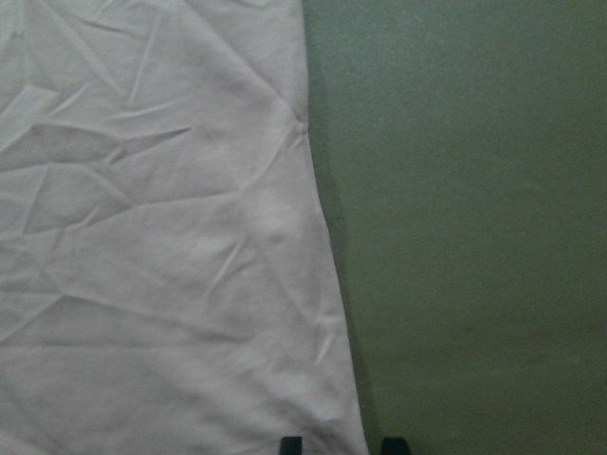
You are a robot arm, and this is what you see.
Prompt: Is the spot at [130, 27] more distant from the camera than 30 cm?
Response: nope

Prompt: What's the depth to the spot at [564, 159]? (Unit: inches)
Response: 6.2 in

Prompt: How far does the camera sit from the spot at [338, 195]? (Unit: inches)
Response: 6.3 in

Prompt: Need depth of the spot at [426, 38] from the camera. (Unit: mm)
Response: 167 mm

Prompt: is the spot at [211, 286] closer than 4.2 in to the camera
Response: nope

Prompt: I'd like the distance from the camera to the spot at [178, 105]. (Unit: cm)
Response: 16.9 cm

